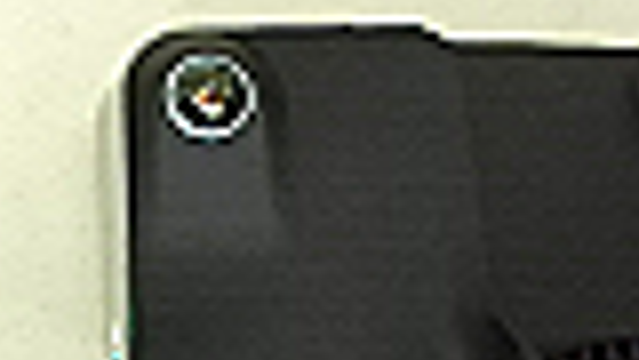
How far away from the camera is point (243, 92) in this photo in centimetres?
46.3

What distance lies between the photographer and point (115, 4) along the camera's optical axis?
760mm

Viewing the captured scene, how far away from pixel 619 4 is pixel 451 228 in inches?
22.17

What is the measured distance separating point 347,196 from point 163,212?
4.42 inches

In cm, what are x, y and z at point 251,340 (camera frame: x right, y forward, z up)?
(-3.9, 43.0, -9.5)

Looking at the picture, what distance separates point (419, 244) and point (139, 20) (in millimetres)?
437

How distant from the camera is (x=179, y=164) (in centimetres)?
45.1

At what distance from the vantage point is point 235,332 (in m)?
0.43

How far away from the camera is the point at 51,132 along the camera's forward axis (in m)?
0.73

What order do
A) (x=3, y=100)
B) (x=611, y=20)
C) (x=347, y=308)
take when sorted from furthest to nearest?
(x=611, y=20)
(x=3, y=100)
(x=347, y=308)

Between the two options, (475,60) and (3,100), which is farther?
(3,100)

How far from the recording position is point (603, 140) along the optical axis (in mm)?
547

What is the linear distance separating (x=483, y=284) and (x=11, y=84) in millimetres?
508

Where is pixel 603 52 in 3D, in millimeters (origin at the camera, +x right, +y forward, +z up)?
(233, 582, 105)

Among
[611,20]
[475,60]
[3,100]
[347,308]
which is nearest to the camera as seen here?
[347,308]

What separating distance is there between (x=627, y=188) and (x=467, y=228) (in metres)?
0.16

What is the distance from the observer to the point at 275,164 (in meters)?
0.46

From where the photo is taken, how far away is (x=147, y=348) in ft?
1.39

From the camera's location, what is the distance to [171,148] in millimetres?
452

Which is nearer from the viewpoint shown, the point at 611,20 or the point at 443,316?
the point at 443,316

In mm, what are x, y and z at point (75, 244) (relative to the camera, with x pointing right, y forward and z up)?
(-229, 710, -62)

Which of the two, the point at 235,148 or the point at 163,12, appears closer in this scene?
the point at 235,148

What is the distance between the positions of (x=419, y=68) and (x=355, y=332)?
18.3 centimetres
